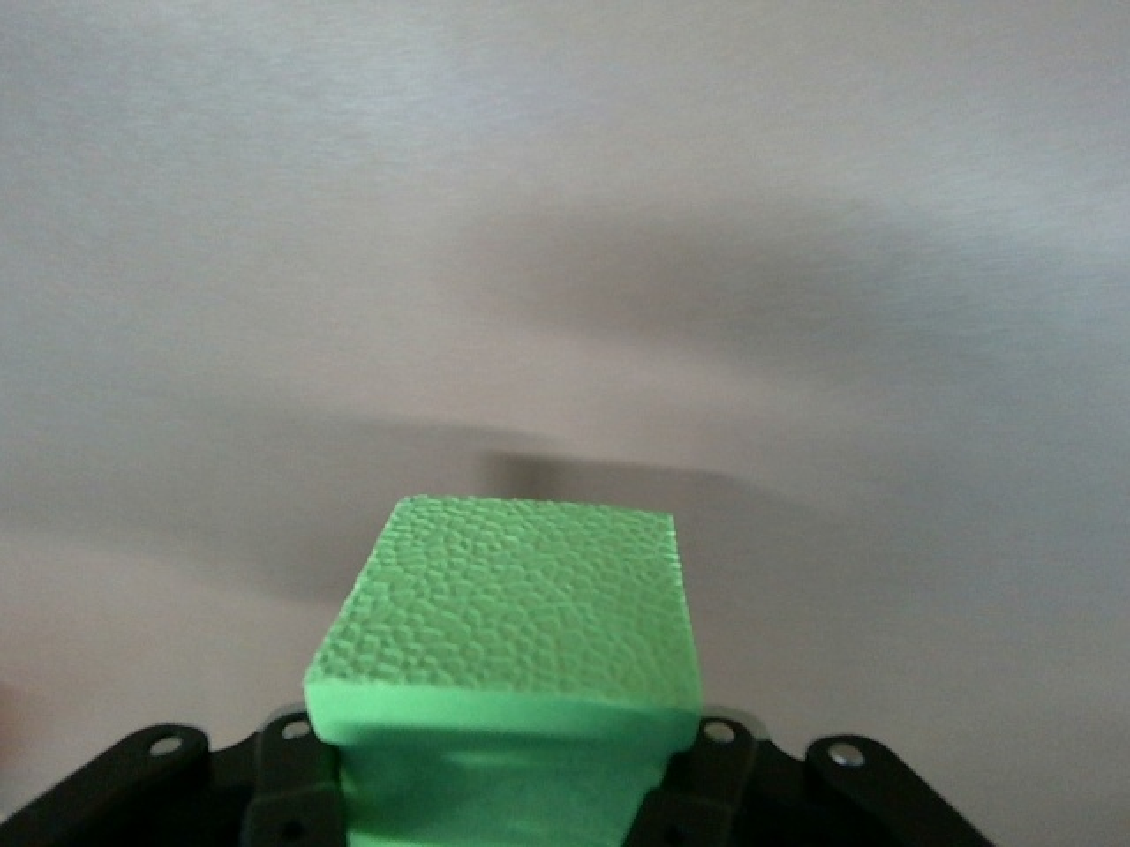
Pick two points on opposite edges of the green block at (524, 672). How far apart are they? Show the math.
Real size: about 6.1 cm
Opposite edges: (308, 672), (696, 672)
Apparent size = 696 - 308 = 388 px
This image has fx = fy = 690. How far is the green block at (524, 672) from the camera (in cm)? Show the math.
Distance = focal length * real size / apparent size = 690 * 6.1 / 388 = 10.8 cm
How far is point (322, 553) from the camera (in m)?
0.214
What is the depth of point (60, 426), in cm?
20.3
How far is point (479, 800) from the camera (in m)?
0.111
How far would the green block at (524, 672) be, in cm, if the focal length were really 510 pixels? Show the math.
Distance = focal length * real size / apparent size = 510 * 6.1 / 388 = 8.0 cm
